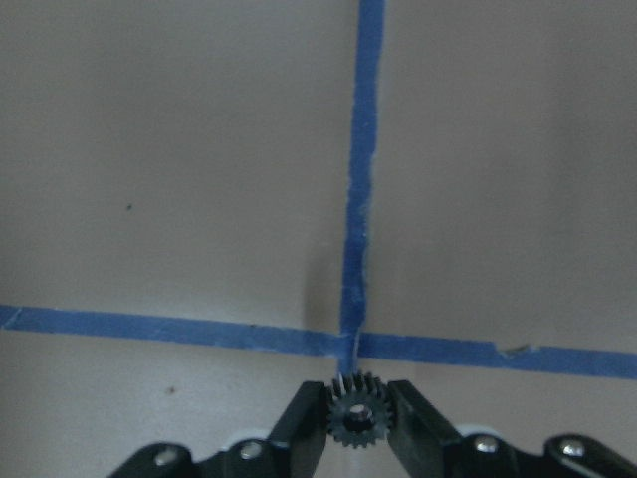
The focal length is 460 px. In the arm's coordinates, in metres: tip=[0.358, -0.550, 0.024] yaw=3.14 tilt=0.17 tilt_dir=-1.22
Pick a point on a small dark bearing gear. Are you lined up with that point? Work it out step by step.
Small dark bearing gear: at (361, 415)
Spot straight below the gripper: (354, 387)
Error right in the picture ~ 0.002 m
Error up in the picture ~ 0.003 m
Picture right, in the arm's axes = (cos(yaw), sin(yaw)) = (cos(3.14), sin(3.14)) = (-1.000, 0.002)
Picture up, in the arm's axes = (-sin(yaw), cos(yaw)) = (-0.002, -1.000)
Move = error right * picture right + error up * picture up = 0.002 * (-1.000, 0.002) + 0.003 * (-0.002, -1.000) = (-0.002, -0.003) m
Target = tip + move = (0.358, -0.550) + (-0.002, -0.003) = (0.356, -0.553) m
Length of the move = sqrt((-0.002)**2 + (-0.003)**2) = 0.004 m
Lined up (within 0.02 m)? 0.004 < 0.02, so yes
